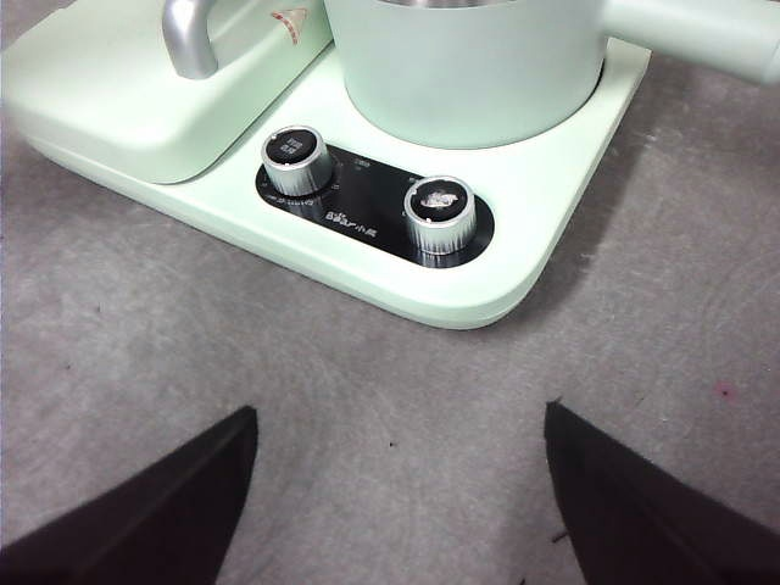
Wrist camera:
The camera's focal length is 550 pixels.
The pot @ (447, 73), left or right of the fingertips, and how much? Measure in centimetres. Positive means left.
-2.2
Q: fingertip offset to the knob @ (296, 159) in gripper frame? Measure in centimetres. Use signs: + is left and up and forward.
5.3, 3.3, 18.2
To get the pot straight ahead of the gripper, up or down in its camera view?
up
By how much, and which way, is the lid off to the side of the gripper? Measure in centimetres. Count left as positive.
17.2
What's the camera depth reading for the lid? Measure in centimetres.
31.0
Can you tell how far the pot is from the camera? Measure in centimetres.
25.8
Which vertical adjustment, up or down in the camera picture, aims the jaws straight at the lid?
up
